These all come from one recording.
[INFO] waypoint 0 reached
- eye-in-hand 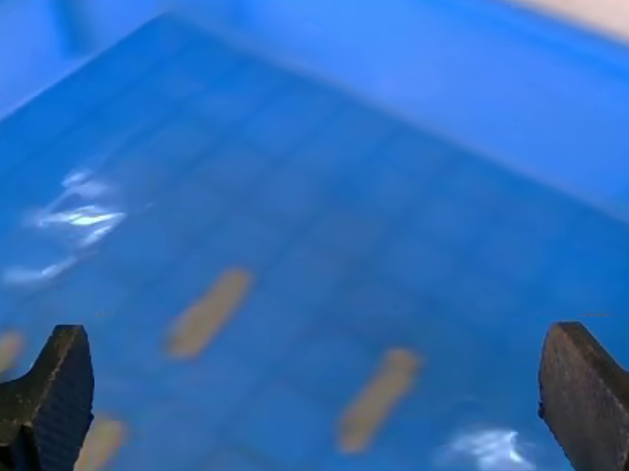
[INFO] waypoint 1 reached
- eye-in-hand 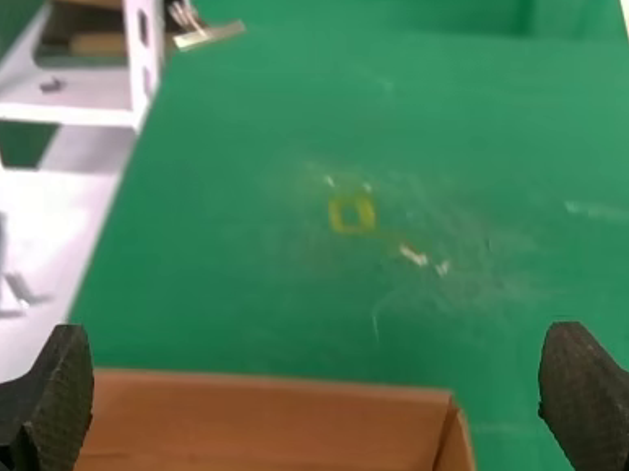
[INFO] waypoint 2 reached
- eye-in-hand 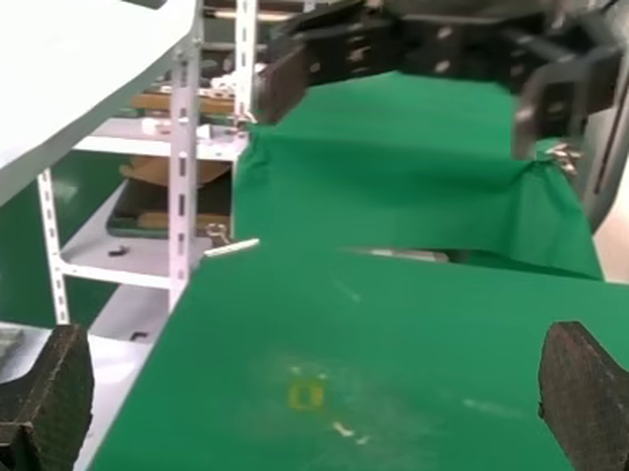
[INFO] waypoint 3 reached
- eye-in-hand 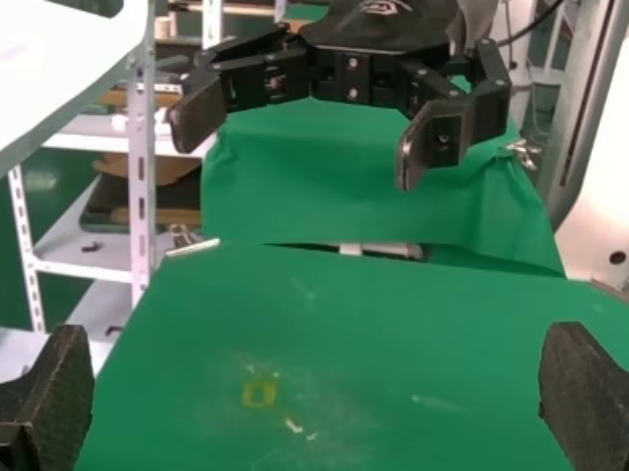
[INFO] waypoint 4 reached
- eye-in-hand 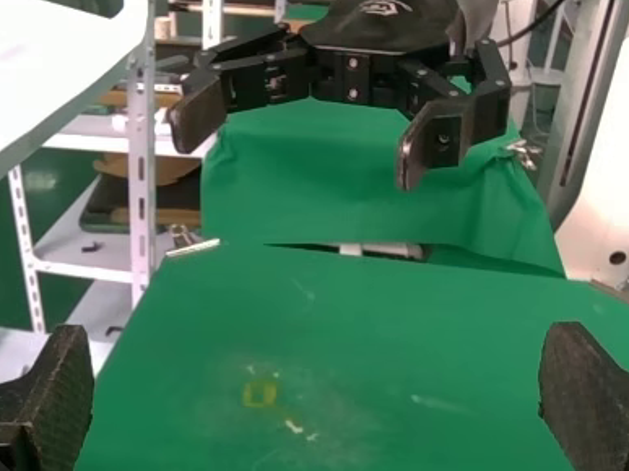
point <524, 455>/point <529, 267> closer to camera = point <524, 455>
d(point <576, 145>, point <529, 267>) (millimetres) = 677
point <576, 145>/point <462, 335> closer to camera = point <462, 335>
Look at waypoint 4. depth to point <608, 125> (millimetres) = 1947
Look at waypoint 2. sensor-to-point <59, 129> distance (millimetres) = 440
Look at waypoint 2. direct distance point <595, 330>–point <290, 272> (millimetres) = 361
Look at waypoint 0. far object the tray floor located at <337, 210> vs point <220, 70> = point <220, 70>
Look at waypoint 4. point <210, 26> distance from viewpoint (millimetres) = 1415
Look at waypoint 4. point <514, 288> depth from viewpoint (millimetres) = 923
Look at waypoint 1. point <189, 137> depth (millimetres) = 556
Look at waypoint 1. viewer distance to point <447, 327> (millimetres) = 416
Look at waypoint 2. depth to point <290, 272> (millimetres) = 879
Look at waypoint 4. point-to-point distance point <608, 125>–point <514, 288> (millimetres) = 1199
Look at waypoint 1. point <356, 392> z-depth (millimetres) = 297
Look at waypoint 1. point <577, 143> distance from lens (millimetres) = 588
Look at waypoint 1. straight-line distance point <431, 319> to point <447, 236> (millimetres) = 81
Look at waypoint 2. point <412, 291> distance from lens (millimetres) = 863
